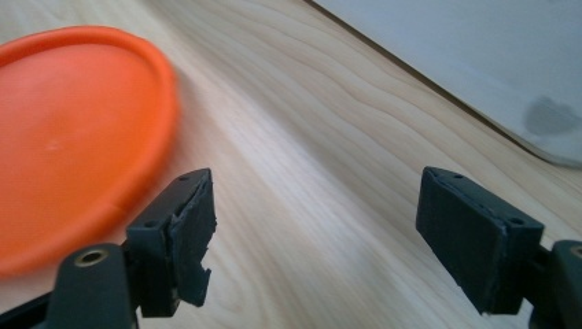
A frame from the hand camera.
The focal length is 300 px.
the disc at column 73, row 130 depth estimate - 16.4 cm
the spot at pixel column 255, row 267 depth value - 12.7 cm
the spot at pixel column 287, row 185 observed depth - 14.4 cm
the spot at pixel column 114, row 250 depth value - 6.1 cm
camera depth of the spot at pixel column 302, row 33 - 19.4 cm
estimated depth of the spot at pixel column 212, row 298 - 12.2 cm
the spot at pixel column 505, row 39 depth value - 11.9 cm
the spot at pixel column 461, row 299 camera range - 11.6 cm
